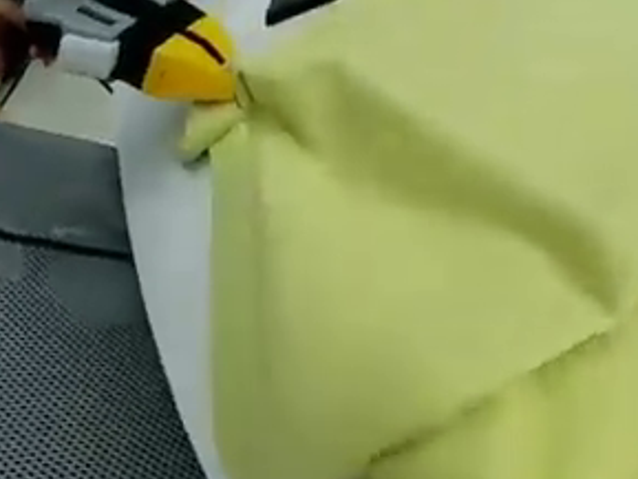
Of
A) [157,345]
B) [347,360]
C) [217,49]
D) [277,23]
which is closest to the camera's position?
[347,360]

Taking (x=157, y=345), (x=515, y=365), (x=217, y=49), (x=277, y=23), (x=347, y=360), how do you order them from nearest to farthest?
(x=515, y=365) < (x=347, y=360) < (x=157, y=345) < (x=217, y=49) < (x=277, y=23)

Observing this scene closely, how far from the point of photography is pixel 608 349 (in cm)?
9.7

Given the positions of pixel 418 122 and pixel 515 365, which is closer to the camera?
pixel 515 365

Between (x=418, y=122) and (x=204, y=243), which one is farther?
(x=204, y=243)

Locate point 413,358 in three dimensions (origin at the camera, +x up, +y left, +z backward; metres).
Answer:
(-0.031, -0.024, -0.117)

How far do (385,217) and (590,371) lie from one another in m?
0.075

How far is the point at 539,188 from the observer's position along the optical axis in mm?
115

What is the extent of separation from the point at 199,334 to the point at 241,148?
8.2 centimetres

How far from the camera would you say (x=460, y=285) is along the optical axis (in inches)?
4.71

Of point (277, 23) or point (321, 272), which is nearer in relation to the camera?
point (321, 272)

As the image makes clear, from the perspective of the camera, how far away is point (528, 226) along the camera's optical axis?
0.115 m

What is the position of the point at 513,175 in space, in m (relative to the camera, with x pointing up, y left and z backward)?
(0.019, -0.052, -0.120)

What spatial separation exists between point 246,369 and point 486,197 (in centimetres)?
9.5

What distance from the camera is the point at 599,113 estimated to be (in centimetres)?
12.1

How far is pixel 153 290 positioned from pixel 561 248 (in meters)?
0.175

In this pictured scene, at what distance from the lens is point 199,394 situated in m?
0.168

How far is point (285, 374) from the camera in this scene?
0.138 metres

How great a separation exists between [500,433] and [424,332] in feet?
0.109

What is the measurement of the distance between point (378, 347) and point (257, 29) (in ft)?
0.833

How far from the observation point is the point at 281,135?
0.189 meters

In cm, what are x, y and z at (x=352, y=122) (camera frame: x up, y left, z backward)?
(4.0, -0.9, -15.9)

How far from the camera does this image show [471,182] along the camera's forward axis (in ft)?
0.419
